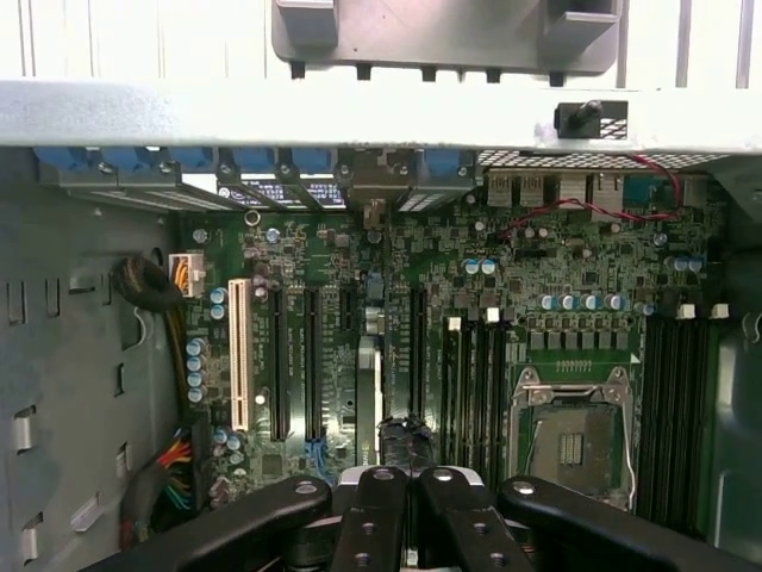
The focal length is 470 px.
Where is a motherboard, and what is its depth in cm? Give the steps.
Position in the image: (491, 327)
Edge pixels: (189, 339), (646, 341)
Apparent size = sqrt((646 - 189)**2 + (341 - 339)**2) = 457 px
True size ~ 27.2 cm
Distance = focal length * true size / apparent size = 470 * 27.2 / 457 = 28.0 cm
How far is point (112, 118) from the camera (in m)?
0.12
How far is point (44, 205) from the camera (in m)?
0.16
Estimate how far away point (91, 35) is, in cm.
27.6
